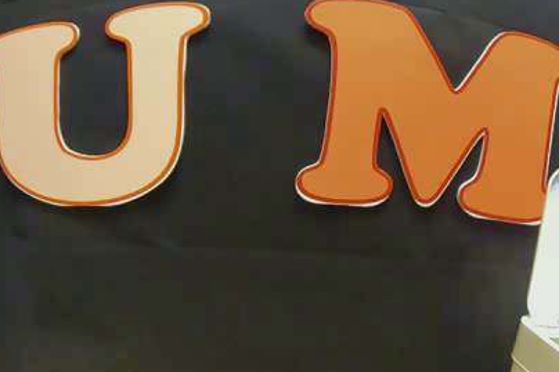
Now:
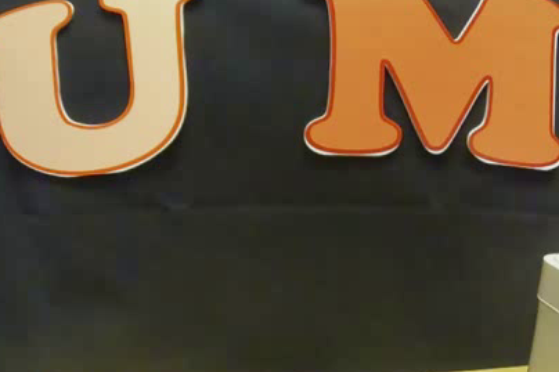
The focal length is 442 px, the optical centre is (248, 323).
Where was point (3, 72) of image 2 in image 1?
[5, 93]
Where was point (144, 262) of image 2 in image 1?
[130, 294]
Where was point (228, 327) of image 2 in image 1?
[208, 362]
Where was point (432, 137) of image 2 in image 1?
[422, 189]
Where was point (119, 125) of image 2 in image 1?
[115, 158]
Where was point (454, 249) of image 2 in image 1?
[435, 298]
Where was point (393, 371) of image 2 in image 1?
out of view
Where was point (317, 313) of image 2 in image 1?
[296, 353]
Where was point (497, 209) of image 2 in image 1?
[480, 262]
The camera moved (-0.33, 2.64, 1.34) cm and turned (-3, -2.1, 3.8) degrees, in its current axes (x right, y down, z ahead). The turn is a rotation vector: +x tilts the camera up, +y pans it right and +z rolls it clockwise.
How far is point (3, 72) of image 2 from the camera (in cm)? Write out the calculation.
Match in image 1: (5, 93)
Lens distortion: too large to triangulate
Depth ≈ 39.8 cm
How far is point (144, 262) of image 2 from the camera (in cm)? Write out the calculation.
Match in image 1: (130, 294)
Lens distortion: too large to triangulate
Depth ≈ 55.3 cm
